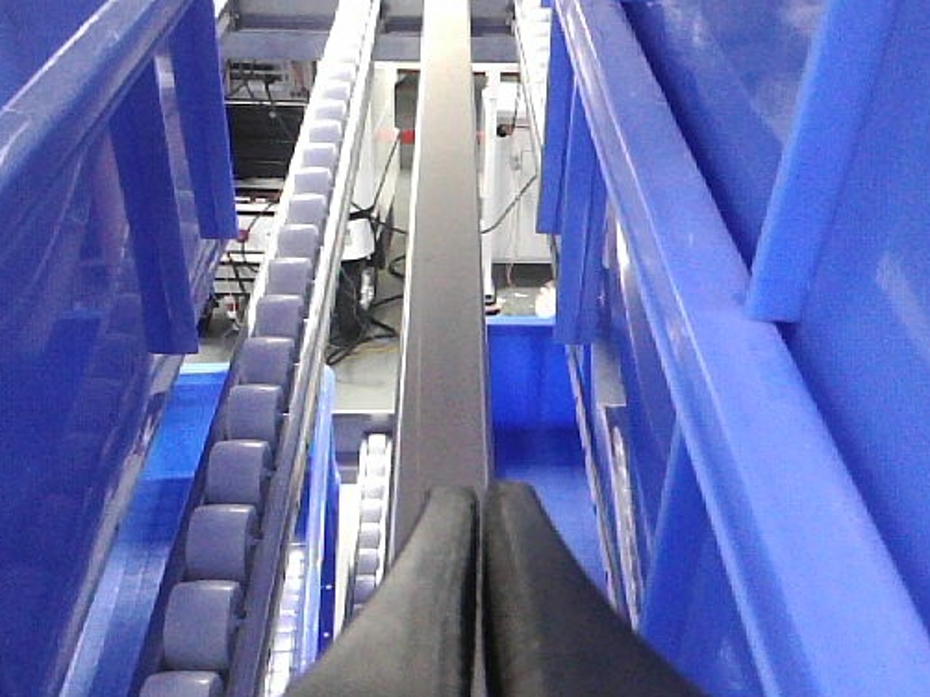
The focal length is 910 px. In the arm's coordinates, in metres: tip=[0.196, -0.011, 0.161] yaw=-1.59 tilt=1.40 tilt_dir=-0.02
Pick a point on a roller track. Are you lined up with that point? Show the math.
Roller track: pixel (236, 445)
Where the gripper would land, going straight down: (475, 559)
Gap right in the picture ≈ -0.090 m
Gap up in the picture ≈ 0.212 m
Picture right, in the arm's axes = (cos(yaw), sin(yaw)) = (cos(-1.59), sin(-1.59)) = (-0.019, -1.000)
Picture up, in the arm's axes = (-sin(yaw), cos(yaw)) = (1.000, -0.019)
Move = gap right × picture right + gap up × picture up = -0.090 × (-0.019, -1.000) + 0.212 × (1.000, -0.019) = (0.214, 0.086) m
Target = tip + move = (0.196, -0.011) + (0.214, 0.086) = (0.410, 0.075) m
Distance to move = √(0.214² + 0.086²) = 0.231 m
Lined up (within 0.02 m)? 0.231 ≥ 0.02, so no
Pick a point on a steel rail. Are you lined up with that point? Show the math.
Steel rail: pixel (439, 278)
Where the gripper would land, going straight down: (475, 559)
Gap right in the picture ≈ -0.009 m
Gap up in the picture ≈ 0.316 m
Picture right, in the arm's axes = (cos(yaw), sin(yaw)) = (cos(-1.59), sin(-1.59)) = (-0.019, -1.000)
Picture up, in the arm's axes = (-sin(yaw), cos(yaw)) = (1.000, -0.019)
Move = gap right × picture right + gap up × picture up = -0.009 × (-0.019, -1.000) + 0.316 × (1.000, -0.019) = (0.316, 0.003) m
Target = tip + move = (0.196, -0.011) + (0.316, 0.003) = (0.512, -0.008) m
Distance to move = √(0.316² + 0.003²) = 0.316 m
Lined up (within 0.02 m)? 0.316 ≥ 0.02, so no
